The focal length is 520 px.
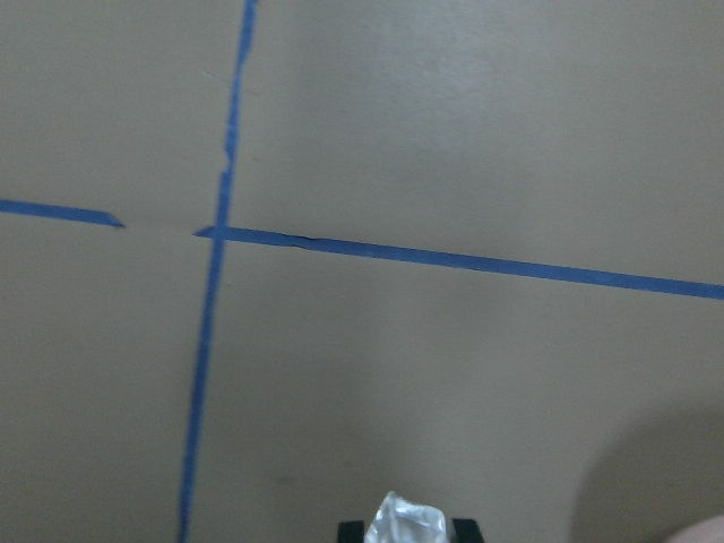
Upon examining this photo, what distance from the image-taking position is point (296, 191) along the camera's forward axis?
0.390m

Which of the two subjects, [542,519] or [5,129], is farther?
[5,129]

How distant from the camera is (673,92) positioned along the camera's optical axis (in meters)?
0.383

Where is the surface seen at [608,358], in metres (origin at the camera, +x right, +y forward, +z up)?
(0.175, 0.373, -0.063)

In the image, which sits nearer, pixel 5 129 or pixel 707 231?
pixel 707 231

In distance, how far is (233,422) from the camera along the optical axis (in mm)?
381

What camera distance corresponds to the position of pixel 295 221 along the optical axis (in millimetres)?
388

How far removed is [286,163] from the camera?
39.1 cm

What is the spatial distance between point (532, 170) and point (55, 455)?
16.09 inches

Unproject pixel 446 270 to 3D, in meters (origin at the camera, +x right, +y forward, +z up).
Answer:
(0.060, 0.382, -0.001)

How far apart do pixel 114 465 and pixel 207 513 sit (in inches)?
3.02

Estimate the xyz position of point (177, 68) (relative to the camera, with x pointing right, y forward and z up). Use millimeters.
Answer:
(-142, 399, 154)

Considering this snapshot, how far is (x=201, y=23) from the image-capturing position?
0.401 meters

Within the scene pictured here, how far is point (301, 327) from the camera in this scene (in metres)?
0.383

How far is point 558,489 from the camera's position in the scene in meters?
0.369

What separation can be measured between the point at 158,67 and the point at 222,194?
0.363 feet

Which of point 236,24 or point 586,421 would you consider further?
point 236,24

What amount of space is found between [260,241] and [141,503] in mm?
210

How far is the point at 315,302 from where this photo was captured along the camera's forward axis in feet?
1.260

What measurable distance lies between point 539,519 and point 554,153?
26.3 cm

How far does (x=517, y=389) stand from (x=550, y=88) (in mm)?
222
